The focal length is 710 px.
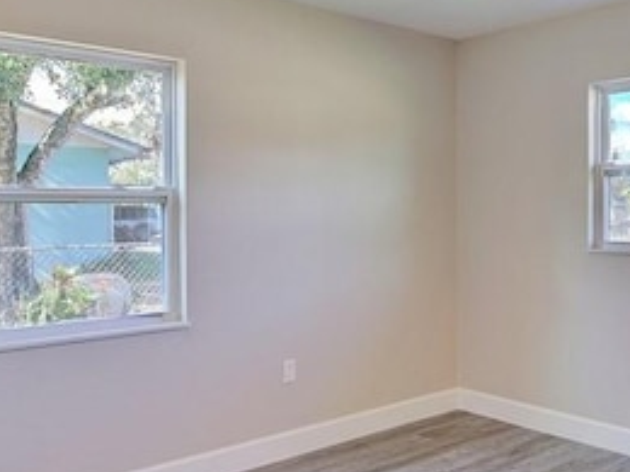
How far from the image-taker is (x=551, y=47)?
4.01 m

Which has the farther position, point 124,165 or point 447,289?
point 447,289

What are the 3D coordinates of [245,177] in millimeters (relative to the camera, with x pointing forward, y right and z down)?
(3824, -326, -307)

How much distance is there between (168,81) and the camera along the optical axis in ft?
12.0

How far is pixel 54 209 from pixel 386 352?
2.03 m

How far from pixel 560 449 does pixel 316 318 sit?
154cm

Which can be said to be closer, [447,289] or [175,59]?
[175,59]

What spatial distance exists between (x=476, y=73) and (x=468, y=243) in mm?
1118

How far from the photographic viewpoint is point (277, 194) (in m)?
3.93

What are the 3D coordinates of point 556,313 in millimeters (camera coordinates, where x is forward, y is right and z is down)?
(4040, 1432, 460)

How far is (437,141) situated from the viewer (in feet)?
15.1

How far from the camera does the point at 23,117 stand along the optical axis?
3.31m

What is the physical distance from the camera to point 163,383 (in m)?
3.61

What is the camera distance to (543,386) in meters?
4.13

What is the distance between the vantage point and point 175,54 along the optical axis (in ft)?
11.8

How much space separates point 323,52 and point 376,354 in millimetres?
1811

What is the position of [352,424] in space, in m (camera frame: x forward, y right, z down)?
(4.20, 0.25, 1.09)

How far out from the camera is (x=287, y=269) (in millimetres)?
3980

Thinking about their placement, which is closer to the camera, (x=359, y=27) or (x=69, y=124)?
(x=69, y=124)

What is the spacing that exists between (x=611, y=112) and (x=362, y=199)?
1539mm

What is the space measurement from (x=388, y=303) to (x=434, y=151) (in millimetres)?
1041
